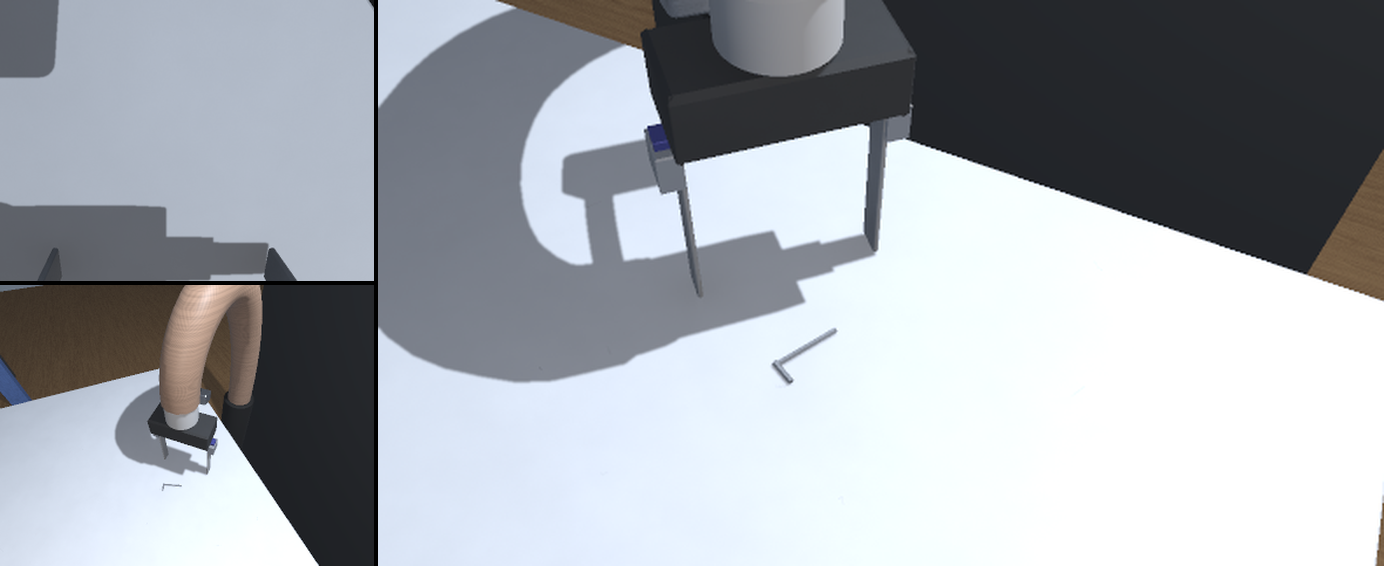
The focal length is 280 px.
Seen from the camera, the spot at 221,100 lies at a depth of thirteen centimetres.
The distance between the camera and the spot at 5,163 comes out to twelve centimetres.
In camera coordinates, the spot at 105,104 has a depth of twelve centimetres.
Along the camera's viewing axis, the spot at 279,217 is fifteen centimetres out.
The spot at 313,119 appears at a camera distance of fourteen centimetres.
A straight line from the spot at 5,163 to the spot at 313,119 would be fourteen centimetres long.
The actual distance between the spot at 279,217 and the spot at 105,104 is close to ten centimetres.
